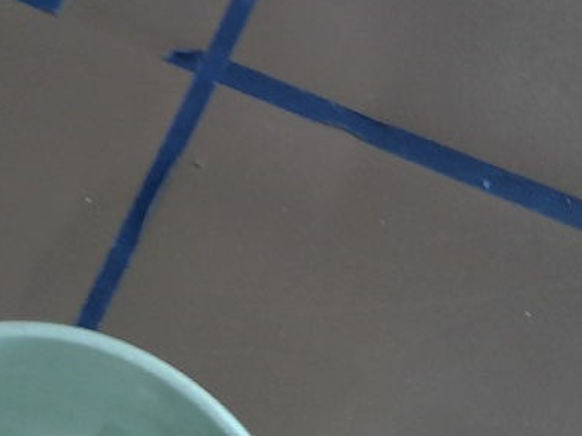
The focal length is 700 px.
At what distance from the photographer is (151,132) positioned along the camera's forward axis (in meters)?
0.262

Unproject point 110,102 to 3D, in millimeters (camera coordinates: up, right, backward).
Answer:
(44, -69, -266)

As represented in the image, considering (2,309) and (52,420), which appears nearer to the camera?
(52,420)

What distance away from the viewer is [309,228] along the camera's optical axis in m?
0.248

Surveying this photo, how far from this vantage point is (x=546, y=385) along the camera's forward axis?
23.0cm

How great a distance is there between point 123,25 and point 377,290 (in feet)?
0.456

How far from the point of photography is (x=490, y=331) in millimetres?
234

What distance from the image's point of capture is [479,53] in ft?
0.813

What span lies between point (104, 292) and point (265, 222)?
0.065 m

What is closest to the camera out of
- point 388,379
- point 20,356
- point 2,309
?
point 20,356

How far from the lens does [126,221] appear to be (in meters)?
0.258

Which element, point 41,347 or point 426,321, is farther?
point 426,321

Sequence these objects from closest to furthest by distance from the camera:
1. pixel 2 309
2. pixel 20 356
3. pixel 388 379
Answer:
1. pixel 20 356
2. pixel 388 379
3. pixel 2 309

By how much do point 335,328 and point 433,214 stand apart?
0.169ft

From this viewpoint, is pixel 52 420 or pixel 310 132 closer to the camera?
pixel 52 420

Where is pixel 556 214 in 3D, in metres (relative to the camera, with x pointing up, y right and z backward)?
(0.001, 0.088, -0.237)

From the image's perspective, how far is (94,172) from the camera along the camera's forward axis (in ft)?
0.862

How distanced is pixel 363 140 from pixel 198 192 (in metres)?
0.062

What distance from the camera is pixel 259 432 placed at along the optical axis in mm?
240

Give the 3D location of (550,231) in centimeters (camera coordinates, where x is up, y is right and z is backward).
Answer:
(-0.5, 8.6, -23.6)

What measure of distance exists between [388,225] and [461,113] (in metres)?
0.046

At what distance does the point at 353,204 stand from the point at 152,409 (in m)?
0.097

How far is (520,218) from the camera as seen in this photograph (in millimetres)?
238
